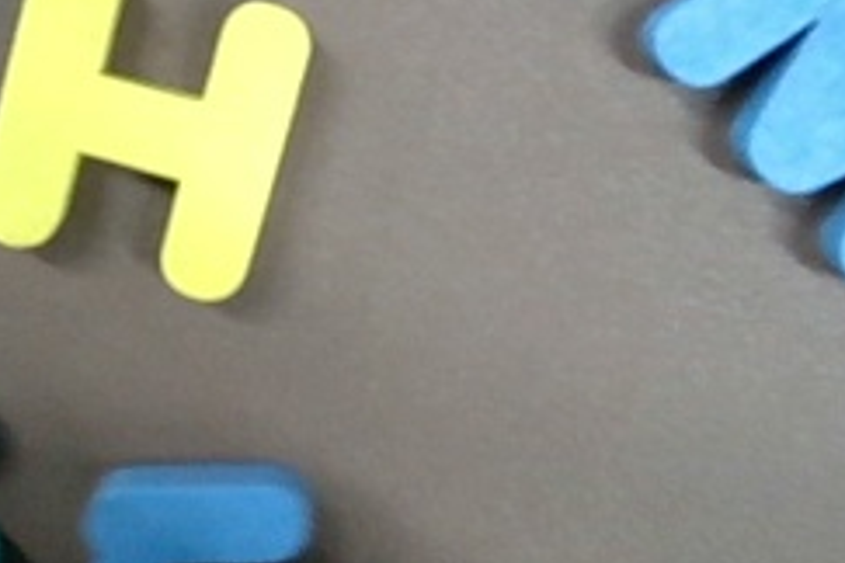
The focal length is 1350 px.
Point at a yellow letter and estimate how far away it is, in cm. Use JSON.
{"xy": [210, 144], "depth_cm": 14.0}
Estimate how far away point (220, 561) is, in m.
0.147
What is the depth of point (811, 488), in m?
0.152
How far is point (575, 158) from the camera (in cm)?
14.7
